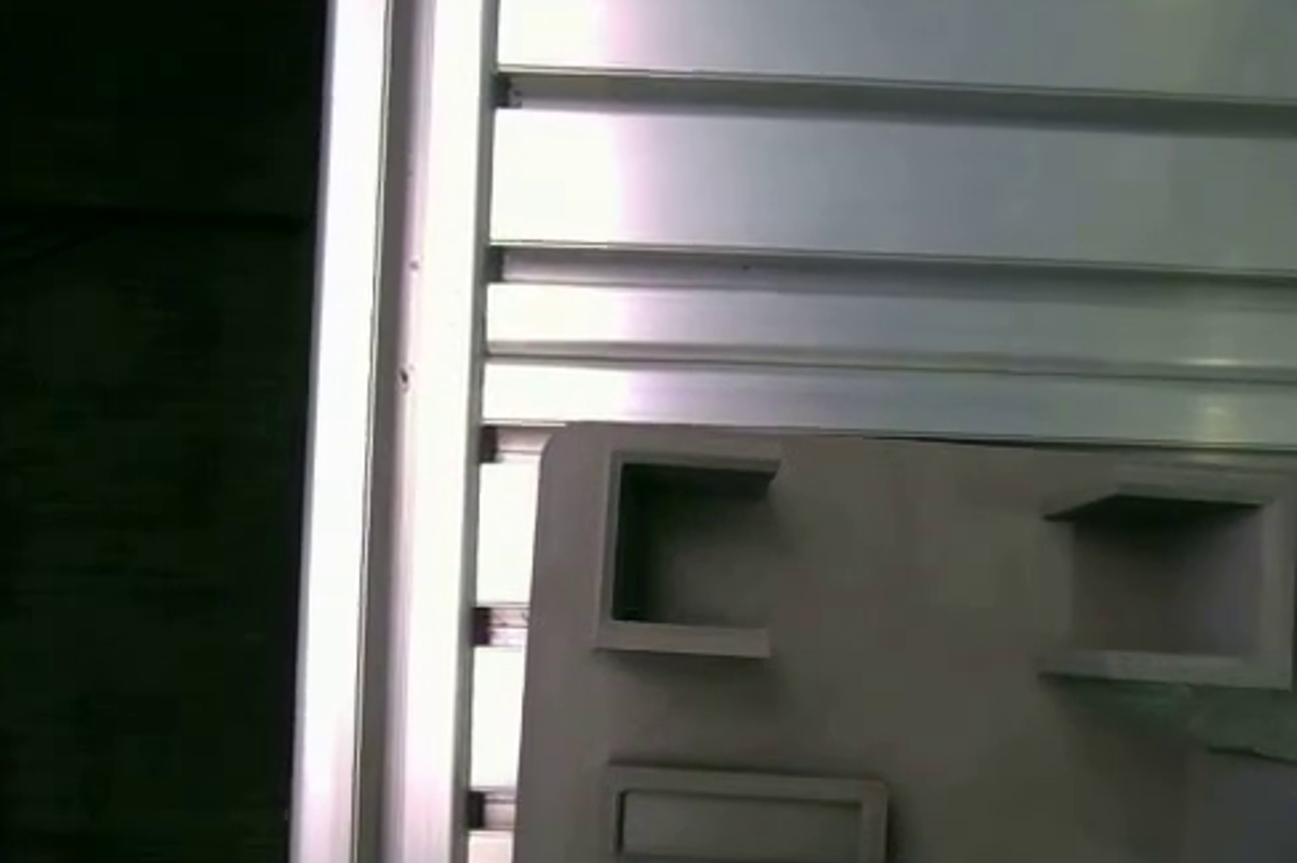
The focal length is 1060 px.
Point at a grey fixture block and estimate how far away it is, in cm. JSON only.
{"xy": [1181, 552], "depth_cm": 21.9}
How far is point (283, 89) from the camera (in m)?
1.070
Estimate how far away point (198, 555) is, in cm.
105.5
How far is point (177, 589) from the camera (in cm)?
105.3
